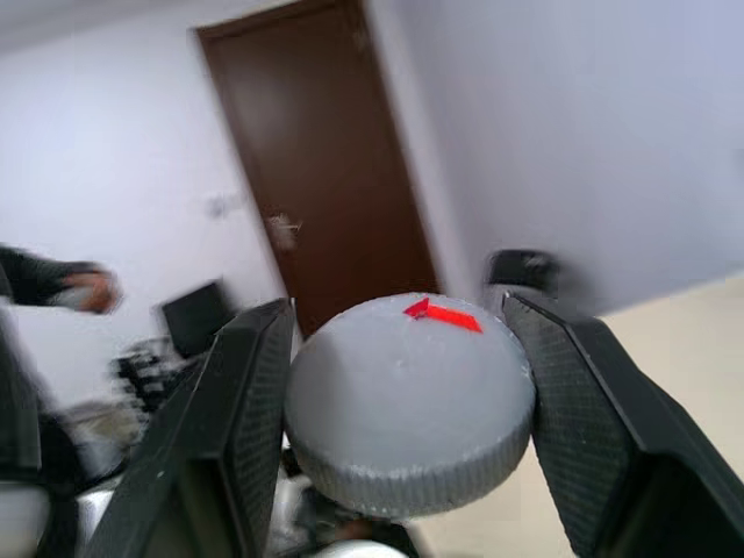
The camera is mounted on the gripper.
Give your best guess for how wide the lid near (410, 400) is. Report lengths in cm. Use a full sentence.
The width of the lid near (410, 400) is 4.5 cm.
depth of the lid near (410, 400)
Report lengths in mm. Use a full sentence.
The range from the camera to the lid near (410, 400) is 81 mm.
